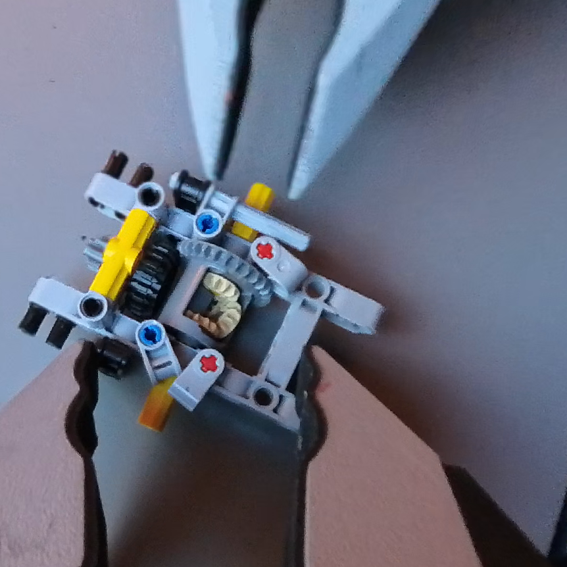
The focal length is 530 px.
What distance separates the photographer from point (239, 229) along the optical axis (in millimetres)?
147

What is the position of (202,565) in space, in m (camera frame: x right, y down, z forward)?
(-0.021, 0.074, 0.127)

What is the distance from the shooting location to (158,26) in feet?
0.664

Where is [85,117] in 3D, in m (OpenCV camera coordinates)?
(-0.067, -0.053, 0.182)

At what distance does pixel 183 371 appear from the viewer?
12.4 centimetres

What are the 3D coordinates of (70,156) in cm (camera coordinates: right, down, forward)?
(-7.0, -4.0, 17.4)

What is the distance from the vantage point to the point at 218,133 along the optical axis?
0.137m

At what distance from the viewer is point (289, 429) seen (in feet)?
0.447

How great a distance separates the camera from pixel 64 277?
15.6 cm

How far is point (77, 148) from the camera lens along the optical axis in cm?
17.6

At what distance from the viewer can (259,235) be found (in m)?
0.150

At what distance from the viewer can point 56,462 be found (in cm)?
8.2
